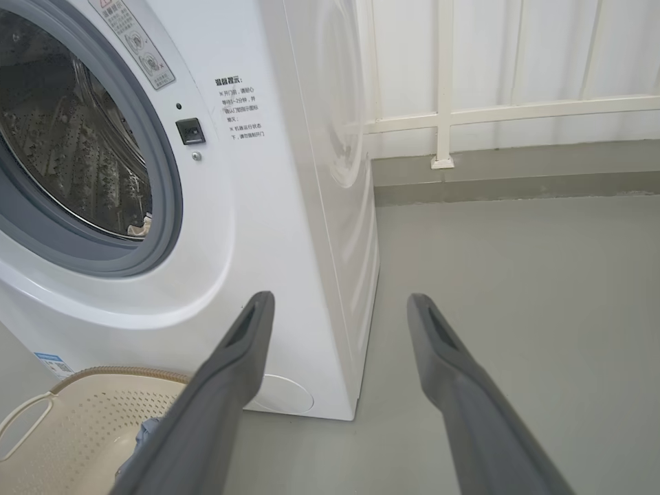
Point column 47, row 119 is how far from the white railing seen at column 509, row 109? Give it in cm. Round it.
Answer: 107 cm or so.
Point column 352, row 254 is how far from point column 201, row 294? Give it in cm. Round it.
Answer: 21 cm or so.
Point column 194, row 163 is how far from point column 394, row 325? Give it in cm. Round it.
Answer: 50 cm or so.
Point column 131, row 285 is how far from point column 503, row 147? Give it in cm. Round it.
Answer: 115 cm or so.
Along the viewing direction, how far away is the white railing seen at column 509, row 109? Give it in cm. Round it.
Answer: About 95 cm from the camera.
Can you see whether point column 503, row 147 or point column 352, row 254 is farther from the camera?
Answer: Looks like point column 503, row 147.
